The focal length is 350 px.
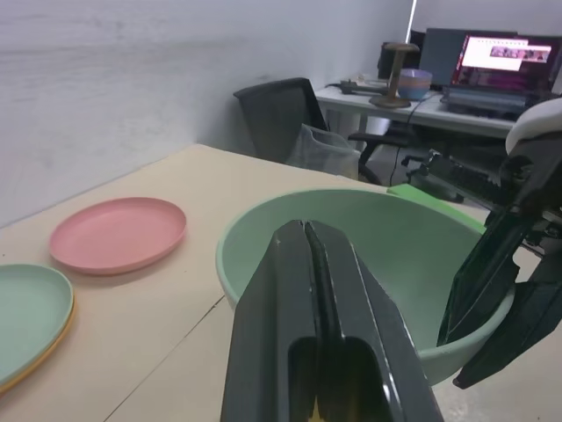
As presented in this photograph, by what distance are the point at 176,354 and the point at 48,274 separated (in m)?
0.208

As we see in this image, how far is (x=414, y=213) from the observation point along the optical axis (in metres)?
0.236

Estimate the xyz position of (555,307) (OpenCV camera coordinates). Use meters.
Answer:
(0.116, 0.040, 0.144)

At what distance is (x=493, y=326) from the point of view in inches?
5.44

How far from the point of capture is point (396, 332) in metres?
0.061

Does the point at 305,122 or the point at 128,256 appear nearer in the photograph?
the point at 128,256

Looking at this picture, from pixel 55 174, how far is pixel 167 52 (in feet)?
1.148

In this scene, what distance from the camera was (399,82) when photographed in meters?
1.373

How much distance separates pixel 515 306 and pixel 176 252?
0.440 metres

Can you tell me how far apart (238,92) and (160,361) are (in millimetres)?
744

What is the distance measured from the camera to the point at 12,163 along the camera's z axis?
1.728ft

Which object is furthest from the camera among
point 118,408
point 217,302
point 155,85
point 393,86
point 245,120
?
point 393,86

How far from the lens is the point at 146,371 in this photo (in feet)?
1.130

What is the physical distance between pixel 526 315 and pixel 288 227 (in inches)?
4.87

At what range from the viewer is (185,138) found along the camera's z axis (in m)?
0.839

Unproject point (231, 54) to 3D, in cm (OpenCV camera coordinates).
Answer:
(-12.8, -41.0, 89.3)

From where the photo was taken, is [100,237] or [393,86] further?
[393,86]

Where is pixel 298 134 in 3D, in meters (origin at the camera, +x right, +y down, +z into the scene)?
(0.054, -0.241, 1.082)

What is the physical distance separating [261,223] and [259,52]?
34.77 inches

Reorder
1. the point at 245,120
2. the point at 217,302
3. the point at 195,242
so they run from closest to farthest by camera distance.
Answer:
the point at 217,302 < the point at 195,242 < the point at 245,120

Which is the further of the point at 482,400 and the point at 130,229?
the point at 130,229

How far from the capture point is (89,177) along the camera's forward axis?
64.2 cm

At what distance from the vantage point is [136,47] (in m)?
0.678
